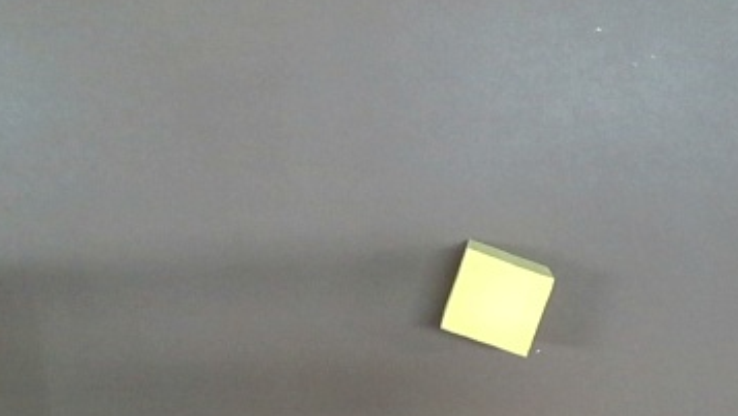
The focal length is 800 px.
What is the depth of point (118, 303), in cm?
61.2
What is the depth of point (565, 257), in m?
0.596
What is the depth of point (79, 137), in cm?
59.3
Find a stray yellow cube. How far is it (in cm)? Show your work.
Location: (501, 290)
Edge pixels: (455, 284), (542, 313)
Size in the image = sqrt((542 - 455)**2 + (313 - 284)**2) = 92 px
Actual size ~ 6.2 cm
Distance = focal length * actual size / size in the image = 800 * 6.2 / 92 = 53.9 cm
